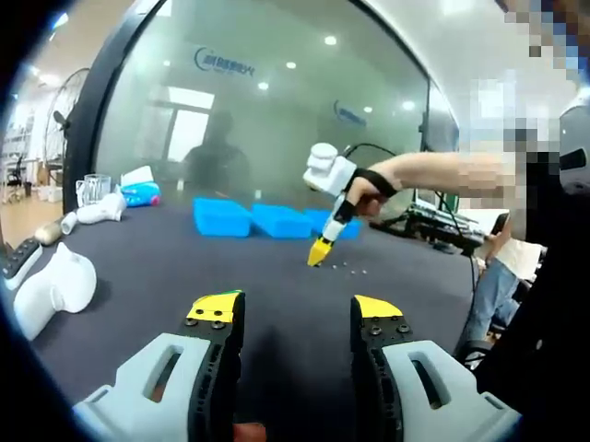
[request] Estimate how far from the lens the dark table located at <167, 276> is.
Options: 10.8 cm | 20.8 cm
[reply] 20.8 cm
[request] Estimate how far from the lens the surface at <248, 110> is.
Options: 62.0 cm | 32.1 cm
[reply] 62.0 cm
[request] Estimate how far from the lens the surface at <406, 102> is.
Options: 110.6 cm | 57.9 cm | 30.3 cm
[reply] 110.6 cm
